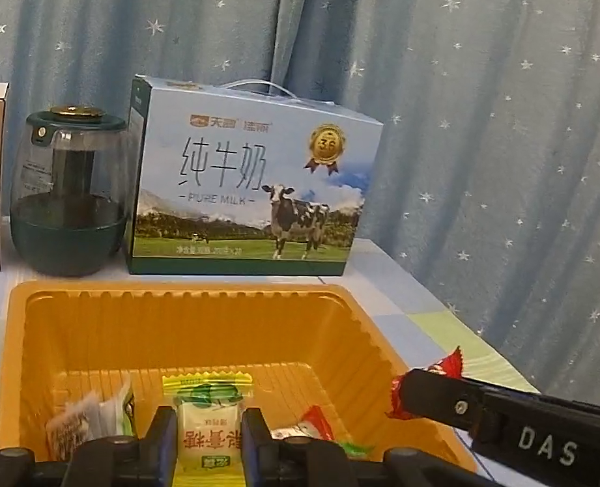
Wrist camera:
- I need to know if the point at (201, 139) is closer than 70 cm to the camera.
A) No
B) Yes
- B
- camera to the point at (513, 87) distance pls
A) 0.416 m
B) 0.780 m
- B
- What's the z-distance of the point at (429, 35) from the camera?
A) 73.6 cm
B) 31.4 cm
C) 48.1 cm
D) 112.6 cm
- A
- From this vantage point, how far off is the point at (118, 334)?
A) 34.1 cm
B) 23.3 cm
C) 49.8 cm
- A
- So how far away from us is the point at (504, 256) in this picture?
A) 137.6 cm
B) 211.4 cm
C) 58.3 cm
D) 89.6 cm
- D
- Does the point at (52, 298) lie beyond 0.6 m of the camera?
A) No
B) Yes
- A
